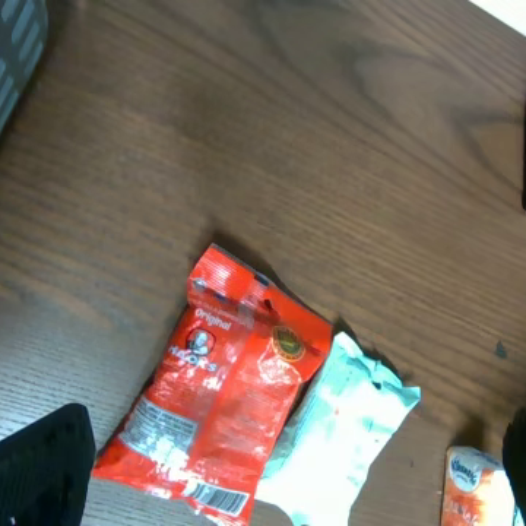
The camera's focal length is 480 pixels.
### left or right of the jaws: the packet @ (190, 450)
left

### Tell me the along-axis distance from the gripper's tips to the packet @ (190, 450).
about 5.7 in

